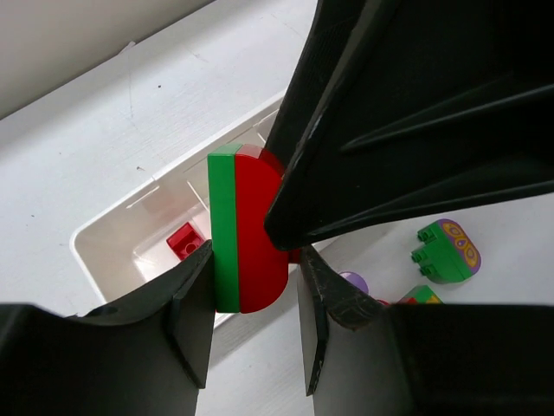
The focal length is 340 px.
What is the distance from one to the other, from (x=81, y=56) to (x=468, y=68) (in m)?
0.52

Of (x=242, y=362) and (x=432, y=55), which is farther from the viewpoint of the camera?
(x=242, y=362)

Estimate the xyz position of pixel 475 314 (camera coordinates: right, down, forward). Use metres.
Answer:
(0.020, 0.010, 0.033)

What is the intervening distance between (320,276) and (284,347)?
28.1 cm

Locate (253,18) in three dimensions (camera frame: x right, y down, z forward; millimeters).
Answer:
(-24, -269, 471)

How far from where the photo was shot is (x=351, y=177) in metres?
0.09

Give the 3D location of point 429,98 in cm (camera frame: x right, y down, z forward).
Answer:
(3.8, -2.7, 8.0)

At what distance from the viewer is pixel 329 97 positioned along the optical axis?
0.08 m

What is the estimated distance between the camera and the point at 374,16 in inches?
2.78

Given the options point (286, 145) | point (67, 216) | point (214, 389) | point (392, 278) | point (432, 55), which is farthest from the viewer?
point (67, 216)

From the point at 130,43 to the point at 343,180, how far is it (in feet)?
1.61

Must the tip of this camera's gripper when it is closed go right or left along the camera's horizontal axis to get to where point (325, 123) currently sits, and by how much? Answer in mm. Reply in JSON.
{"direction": "right", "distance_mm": 19}

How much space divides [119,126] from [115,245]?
17.1 cm

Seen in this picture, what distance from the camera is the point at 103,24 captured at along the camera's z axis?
0.44 metres

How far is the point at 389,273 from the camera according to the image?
0.37 m

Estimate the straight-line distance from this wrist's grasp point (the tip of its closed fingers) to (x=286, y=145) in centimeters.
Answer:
4.8

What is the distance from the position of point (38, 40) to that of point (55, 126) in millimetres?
101

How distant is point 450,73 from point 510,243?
1.243ft

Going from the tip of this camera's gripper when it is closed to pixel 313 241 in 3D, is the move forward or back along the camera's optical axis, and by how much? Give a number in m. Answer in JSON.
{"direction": "back", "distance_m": 0.046}

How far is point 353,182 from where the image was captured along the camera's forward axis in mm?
92

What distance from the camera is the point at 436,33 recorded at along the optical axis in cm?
7.2

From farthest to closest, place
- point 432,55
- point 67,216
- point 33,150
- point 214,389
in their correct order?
point 33,150 > point 67,216 > point 214,389 > point 432,55

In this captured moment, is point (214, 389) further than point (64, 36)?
No

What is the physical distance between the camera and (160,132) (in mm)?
429

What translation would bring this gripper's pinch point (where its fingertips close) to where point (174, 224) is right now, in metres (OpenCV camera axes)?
(-0.105, -0.002, 0.243)

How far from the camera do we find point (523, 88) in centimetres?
7.1

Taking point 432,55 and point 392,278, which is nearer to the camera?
point 432,55
